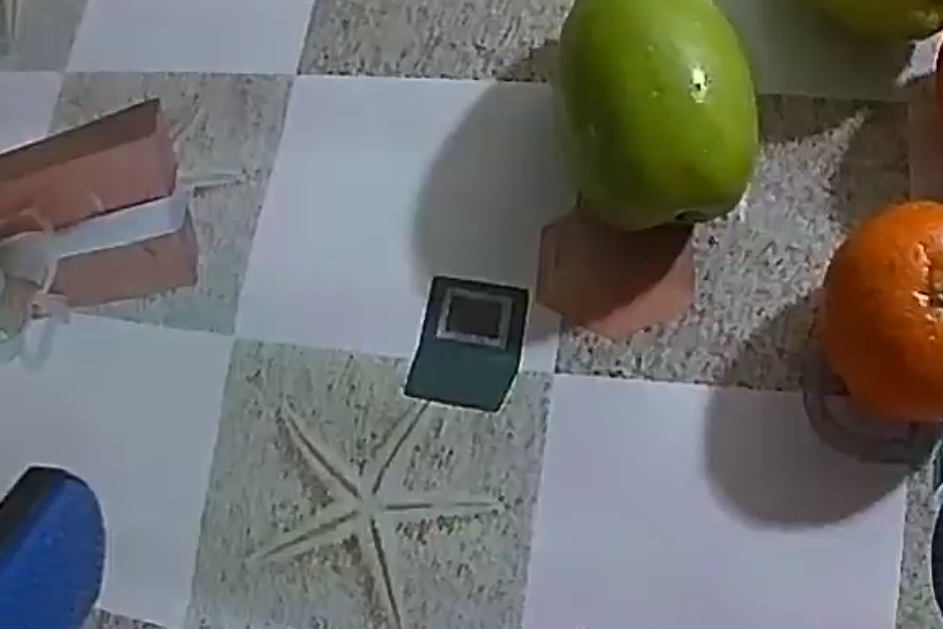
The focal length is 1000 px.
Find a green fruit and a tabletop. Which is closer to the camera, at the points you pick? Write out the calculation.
Green fruit: at (657, 96), depth ~ 16.9 cm
Tabletop: at (331, 48), depth ~ 22.7 cm
Depths: 16.9 < 22.7
Answer: green fruit
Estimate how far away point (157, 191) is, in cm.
21.9
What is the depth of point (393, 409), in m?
0.19
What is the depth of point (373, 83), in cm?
22.0
